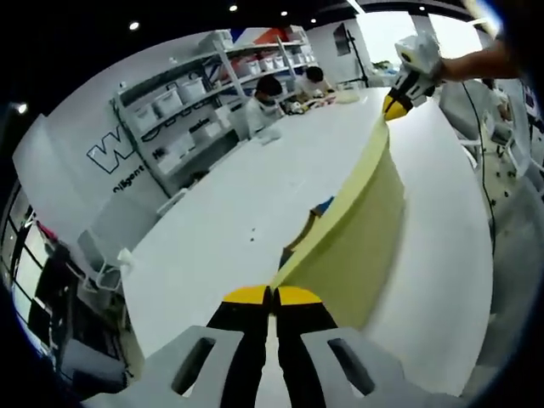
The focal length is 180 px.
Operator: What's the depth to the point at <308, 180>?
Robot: about 56 cm
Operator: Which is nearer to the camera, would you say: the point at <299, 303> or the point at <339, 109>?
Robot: the point at <299, 303>
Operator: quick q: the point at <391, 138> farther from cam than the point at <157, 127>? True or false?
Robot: false
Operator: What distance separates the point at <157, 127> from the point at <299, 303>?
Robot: about 269 cm
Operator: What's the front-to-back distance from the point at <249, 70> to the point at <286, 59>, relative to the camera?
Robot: about 42 cm
